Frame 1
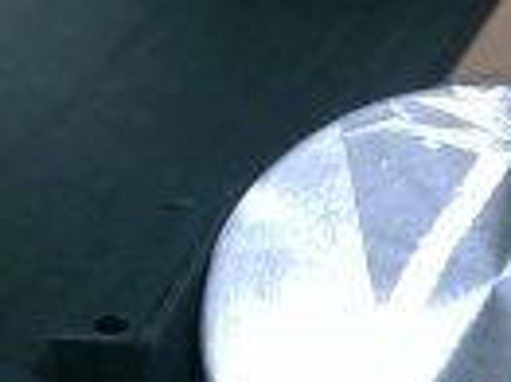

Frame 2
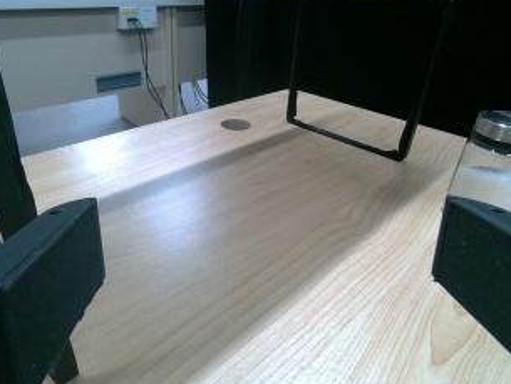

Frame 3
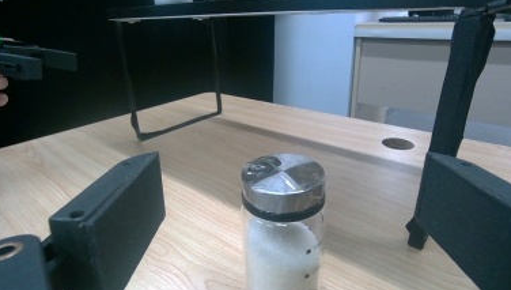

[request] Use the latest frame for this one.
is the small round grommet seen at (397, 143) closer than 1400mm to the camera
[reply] yes
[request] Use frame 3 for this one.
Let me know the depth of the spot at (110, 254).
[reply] It's roughly 68mm from the lens.
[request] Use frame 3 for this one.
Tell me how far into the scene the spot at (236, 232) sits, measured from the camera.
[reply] It's about 365mm away.
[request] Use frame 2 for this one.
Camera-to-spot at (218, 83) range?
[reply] About 1772mm from the camera.
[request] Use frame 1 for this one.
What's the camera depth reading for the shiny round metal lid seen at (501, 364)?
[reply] Depth: 73mm.
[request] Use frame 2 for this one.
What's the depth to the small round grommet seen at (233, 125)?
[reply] The depth is 706mm.
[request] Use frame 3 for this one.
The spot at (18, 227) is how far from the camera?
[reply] About 374mm from the camera.
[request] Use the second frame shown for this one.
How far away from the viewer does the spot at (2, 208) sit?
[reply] Its depth is about 147mm.
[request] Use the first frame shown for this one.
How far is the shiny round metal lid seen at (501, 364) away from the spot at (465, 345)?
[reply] About 4mm apart.
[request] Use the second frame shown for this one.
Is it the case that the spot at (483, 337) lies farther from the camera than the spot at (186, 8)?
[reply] no
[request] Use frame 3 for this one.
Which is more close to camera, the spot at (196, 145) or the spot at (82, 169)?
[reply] The spot at (82, 169) sits closer.
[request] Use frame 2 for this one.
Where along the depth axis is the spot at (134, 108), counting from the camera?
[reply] Its depth is about 2154mm.
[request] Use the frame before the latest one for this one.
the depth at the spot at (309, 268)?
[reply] Its depth is about 358mm.
